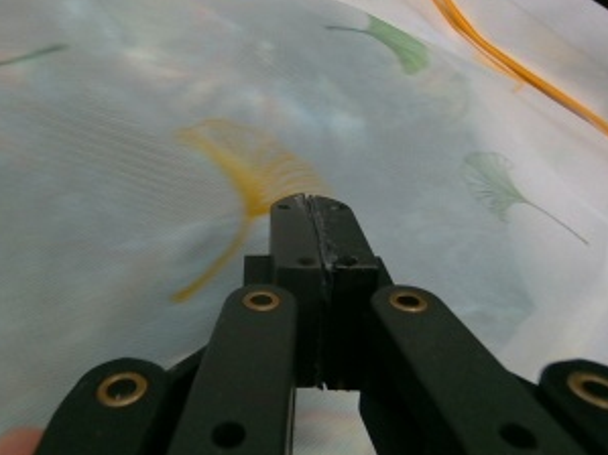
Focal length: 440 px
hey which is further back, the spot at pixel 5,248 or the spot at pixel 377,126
Farther: the spot at pixel 377,126
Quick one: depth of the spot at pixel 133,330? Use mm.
Close to 114 millimeters.
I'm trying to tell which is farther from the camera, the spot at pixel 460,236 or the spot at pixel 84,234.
I think the spot at pixel 460,236.
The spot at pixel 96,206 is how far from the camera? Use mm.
That's 124 millimeters.
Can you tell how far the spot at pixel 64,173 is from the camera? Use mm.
The spot at pixel 64,173 sits about 124 millimeters away.
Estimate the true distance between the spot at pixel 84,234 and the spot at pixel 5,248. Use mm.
Around 20 millimeters.
